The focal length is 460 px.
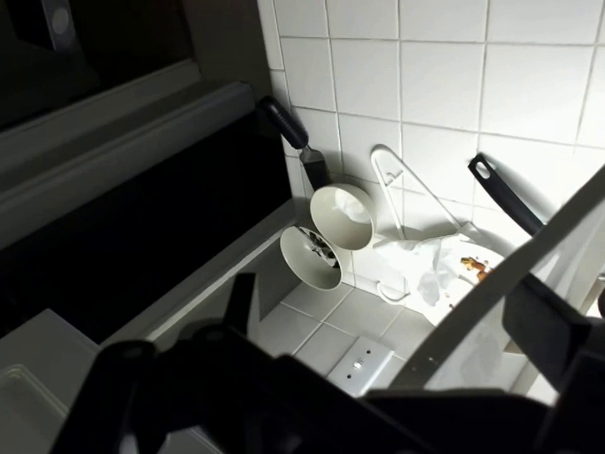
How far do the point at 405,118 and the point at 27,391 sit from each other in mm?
558

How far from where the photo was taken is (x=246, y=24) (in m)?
2.009

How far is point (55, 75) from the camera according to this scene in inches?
107.51

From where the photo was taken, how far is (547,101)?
0.536 meters

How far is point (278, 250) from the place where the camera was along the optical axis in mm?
1070

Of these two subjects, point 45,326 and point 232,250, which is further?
point 232,250

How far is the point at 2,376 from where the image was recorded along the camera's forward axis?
0.441 meters

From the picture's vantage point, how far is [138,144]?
1772 mm

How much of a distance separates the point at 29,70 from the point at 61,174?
4.689ft

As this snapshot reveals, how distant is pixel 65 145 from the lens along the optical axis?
1.791m

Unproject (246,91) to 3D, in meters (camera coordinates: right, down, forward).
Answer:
(-0.257, -0.624, 2.132)

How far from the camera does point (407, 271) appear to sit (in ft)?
2.477

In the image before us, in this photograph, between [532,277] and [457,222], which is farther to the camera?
[457,222]

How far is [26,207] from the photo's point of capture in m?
1.512

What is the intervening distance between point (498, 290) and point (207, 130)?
6.451 ft

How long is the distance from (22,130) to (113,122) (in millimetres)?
345

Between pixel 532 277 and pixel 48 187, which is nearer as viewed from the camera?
pixel 532 277

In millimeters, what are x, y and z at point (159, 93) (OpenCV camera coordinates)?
(-667, -623, 2156)

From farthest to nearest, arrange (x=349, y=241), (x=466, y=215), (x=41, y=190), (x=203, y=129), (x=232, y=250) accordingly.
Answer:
(x=203, y=129) > (x=41, y=190) > (x=232, y=250) > (x=349, y=241) > (x=466, y=215)

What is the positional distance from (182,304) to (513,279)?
890 mm

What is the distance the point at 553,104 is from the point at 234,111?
1725mm

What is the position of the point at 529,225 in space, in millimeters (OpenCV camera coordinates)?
(288, -2, 591)

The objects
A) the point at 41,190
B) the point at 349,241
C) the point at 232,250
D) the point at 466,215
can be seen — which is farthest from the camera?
the point at 41,190
